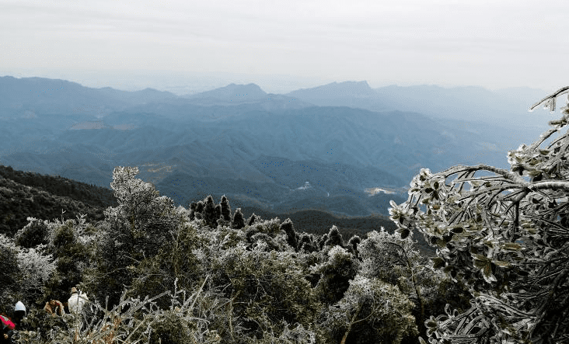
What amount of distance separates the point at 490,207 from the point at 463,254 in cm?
50

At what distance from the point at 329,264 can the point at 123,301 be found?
13901mm

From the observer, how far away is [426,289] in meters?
15.3

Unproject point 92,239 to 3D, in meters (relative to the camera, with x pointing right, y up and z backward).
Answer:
(-7.79, -2.76, -14.06)

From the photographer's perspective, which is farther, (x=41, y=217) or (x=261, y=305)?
(x=41, y=217)

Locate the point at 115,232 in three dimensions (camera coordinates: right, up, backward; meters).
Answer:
(-4.39, -1.58, -9.04)

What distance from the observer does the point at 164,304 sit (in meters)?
6.83

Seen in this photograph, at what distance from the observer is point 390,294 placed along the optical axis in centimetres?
1029

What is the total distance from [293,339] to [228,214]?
29.6m

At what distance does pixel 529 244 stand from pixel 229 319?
139 inches

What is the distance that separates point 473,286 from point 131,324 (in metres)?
2.98

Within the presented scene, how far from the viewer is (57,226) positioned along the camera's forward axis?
16.3 m

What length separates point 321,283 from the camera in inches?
578

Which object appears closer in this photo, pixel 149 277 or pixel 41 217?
pixel 149 277

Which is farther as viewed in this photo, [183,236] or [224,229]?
[224,229]

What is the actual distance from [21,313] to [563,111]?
11.3 meters

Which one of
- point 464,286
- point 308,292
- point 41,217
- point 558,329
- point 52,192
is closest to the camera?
point 558,329

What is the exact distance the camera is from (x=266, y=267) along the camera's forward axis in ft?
27.1

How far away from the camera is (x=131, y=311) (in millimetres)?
3424

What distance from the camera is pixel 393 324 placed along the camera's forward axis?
9899 millimetres

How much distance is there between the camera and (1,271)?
1009 cm

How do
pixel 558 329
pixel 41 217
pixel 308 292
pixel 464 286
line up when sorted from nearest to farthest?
1. pixel 558 329
2. pixel 464 286
3. pixel 308 292
4. pixel 41 217

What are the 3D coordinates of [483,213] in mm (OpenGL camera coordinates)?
(1207, -264, -2392)
